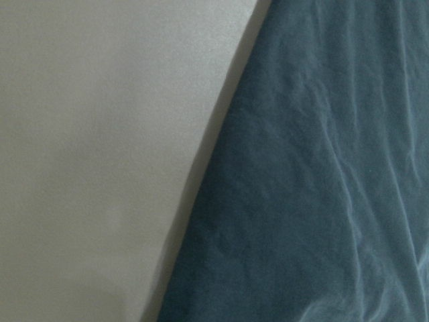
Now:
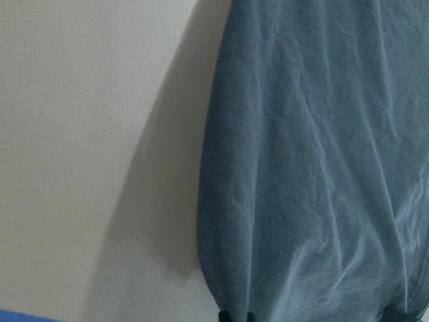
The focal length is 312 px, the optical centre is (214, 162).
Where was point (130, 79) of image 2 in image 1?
[159, 130]
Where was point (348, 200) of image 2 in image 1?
[373, 249]
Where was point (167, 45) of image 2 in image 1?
[199, 93]
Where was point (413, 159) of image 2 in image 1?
out of view
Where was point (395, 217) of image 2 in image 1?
[417, 263]
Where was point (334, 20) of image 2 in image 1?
[362, 64]
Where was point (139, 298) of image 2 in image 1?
out of view
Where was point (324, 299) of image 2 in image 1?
out of view
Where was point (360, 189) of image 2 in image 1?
[385, 236]
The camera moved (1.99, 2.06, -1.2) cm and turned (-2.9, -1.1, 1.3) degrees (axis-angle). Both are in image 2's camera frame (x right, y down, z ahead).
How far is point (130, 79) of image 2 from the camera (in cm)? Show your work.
In image 1: (159, 130)
Lens distortion: small
Without the rotation = (159, 130) rotated by (2.9, 1.1, -1.3) degrees = (164, 115)
Disparity in y = 115 - 79 = 36 px
Pixels from centre = 115 - 162 = -47 px
Depth = (focal length · move down - pixels from centre · move ahead) / disparity = (312 · 2.06 - (-47) · (-1.2)) / 36 = (642.72 - 56.4) / 36 = 586.32 / 36 = 16.3 cm
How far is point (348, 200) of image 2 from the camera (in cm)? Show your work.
In image 1: (373, 249)
Lens distortion: small
Without the rotation = (373, 249) rotated by (2.9, 1.1, -1.3) degrees = (380, 229)
Disparity in x = 380 - 348 = 32 px
Pixels from centre = 380 - 214 = 166 px
Depth = (focal length · move right - pixels from centre · move ahead) / disparity = (312 · 1.99 - 166 · (-1.2)) / 32 = (620.88 - (-199.2)) / 32 = 820.08 / 32 = 25.6 cm
